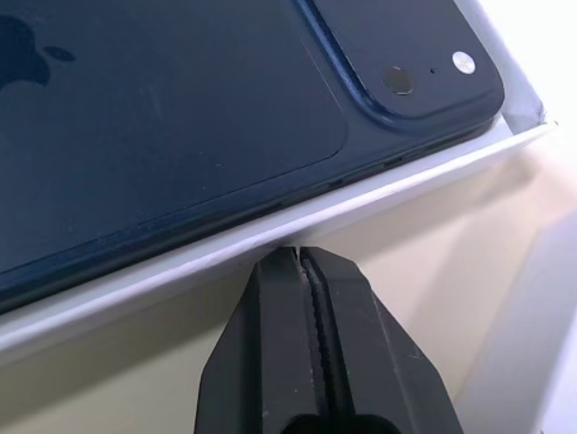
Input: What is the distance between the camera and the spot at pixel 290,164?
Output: 9.2 centimetres
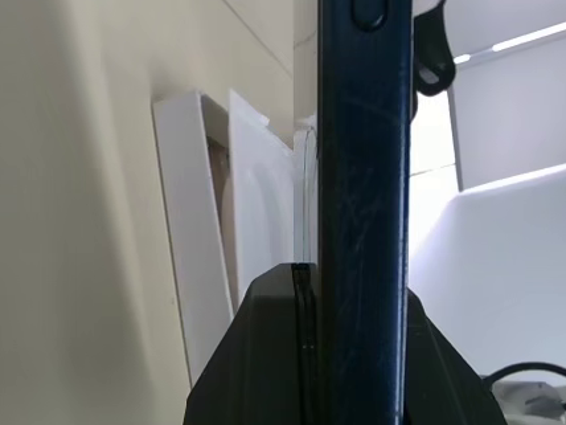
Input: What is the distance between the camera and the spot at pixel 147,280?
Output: 18.7 centimetres
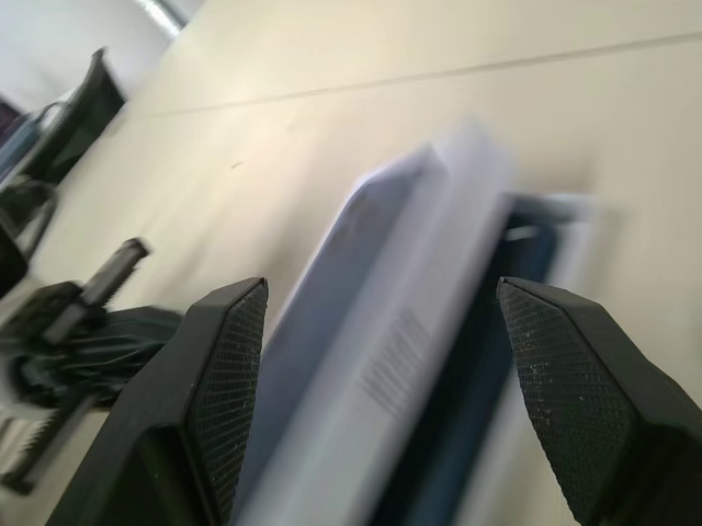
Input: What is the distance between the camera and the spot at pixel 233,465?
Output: 7.2 centimetres
